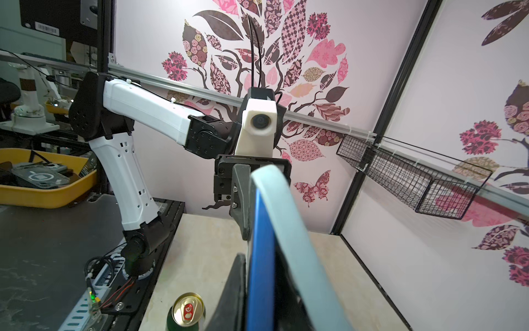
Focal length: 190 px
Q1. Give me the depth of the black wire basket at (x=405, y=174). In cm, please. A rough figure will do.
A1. 63 centimeters

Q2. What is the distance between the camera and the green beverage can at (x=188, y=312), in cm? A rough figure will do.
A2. 32 centimeters

